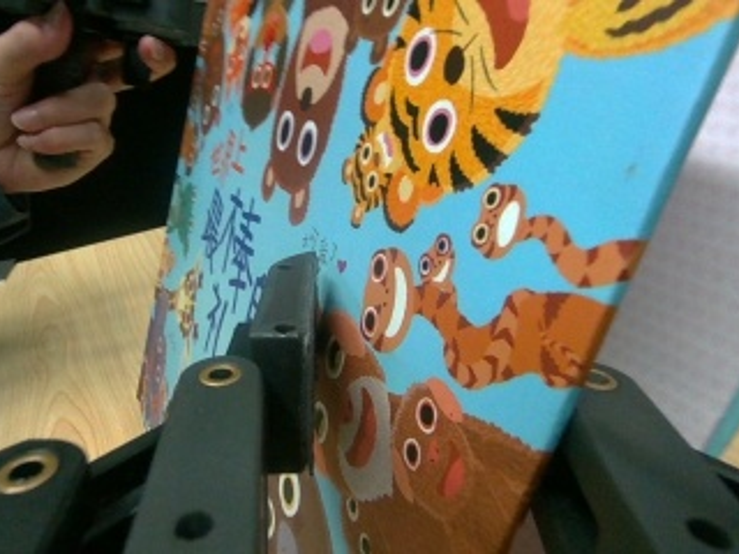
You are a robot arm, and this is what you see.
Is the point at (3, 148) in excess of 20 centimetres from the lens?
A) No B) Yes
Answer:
B)
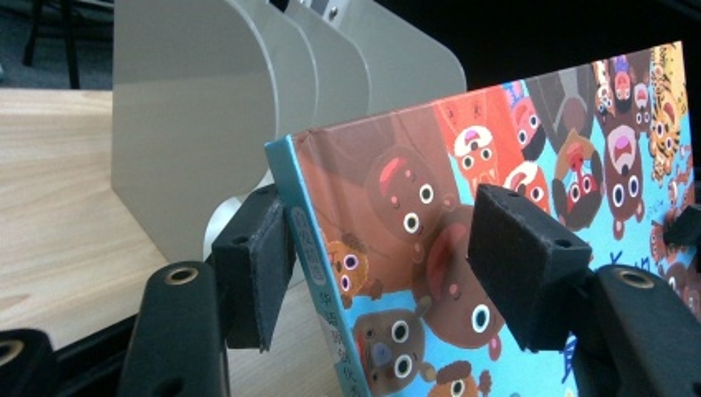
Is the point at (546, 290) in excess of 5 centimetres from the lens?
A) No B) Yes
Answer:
B)
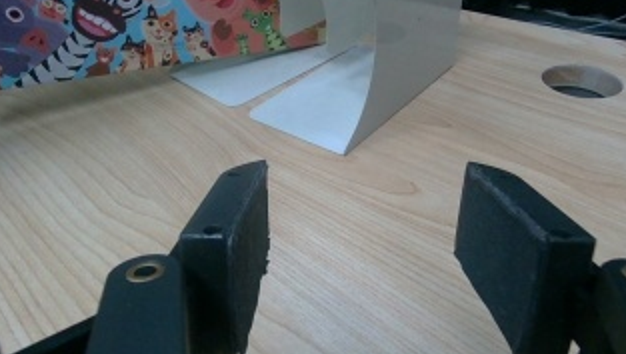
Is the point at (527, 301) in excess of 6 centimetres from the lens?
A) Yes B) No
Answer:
A)
